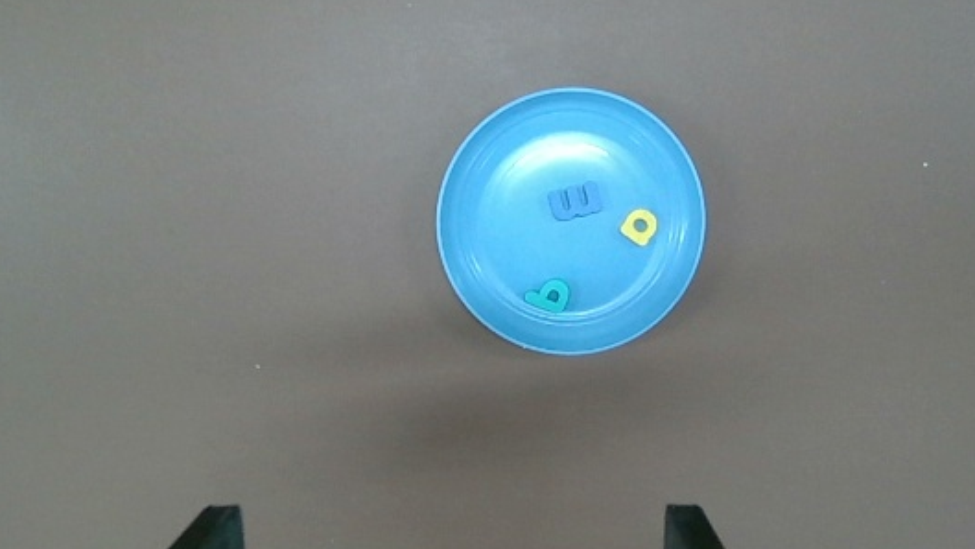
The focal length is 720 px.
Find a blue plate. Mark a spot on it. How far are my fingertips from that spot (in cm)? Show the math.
Where the fingertips would meet: pixel (456, 521), depth: about 16.4 cm
Blue plate: pixel (572, 198), depth: about 54.1 cm
Forward = object depth - fingertip depth = 54.1 - 16.4 = 37.7 cm
Right of the fingertips: about 6.4 cm
Down from the fingertips: about -10.2 cm
Distance = sqrt(forward^2 + right^2 + down^2) = sqrt(37.7^2 + 6.4^2 + (-10.2)^2) = 39.6 cm
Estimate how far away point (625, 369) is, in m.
0.563
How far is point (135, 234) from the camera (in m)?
0.549
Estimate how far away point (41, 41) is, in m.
0.533
